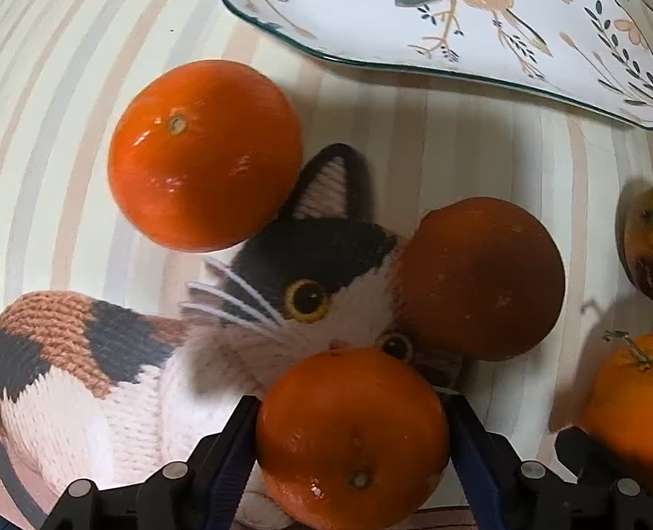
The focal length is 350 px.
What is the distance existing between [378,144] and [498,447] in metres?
0.119

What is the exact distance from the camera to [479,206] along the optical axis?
97 millimetres

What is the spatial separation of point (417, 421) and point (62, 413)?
158 millimetres

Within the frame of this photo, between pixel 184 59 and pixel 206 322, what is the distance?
12.5cm

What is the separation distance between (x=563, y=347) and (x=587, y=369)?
0.023 meters

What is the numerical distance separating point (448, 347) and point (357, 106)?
104 mm

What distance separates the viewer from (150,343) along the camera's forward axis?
0.126m

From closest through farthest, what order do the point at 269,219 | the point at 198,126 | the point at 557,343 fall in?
the point at 198,126, the point at 269,219, the point at 557,343

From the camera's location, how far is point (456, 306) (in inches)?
3.58

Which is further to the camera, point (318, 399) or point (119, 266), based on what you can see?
point (119, 266)

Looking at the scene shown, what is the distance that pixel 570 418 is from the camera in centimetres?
13.2

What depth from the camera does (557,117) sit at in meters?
0.146

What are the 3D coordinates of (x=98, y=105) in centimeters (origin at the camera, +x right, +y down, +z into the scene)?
(-11.4, -8.3, 13.4)

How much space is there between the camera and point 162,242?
10.0 centimetres

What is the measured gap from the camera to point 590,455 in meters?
0.090

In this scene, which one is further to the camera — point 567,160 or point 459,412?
point 567,160

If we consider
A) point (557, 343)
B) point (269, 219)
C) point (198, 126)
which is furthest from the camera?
point (557, 343)

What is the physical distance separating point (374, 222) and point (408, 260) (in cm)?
2.9

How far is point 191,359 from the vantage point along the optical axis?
12.6 centimetres

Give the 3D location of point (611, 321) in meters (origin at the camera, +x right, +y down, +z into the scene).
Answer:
(0.150, 0.025, 0.138)

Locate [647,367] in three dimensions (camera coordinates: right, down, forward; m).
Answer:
(0.121, 0.034, 0.086)

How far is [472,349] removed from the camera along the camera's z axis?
0.308 feet

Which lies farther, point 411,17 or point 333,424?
point 411,17
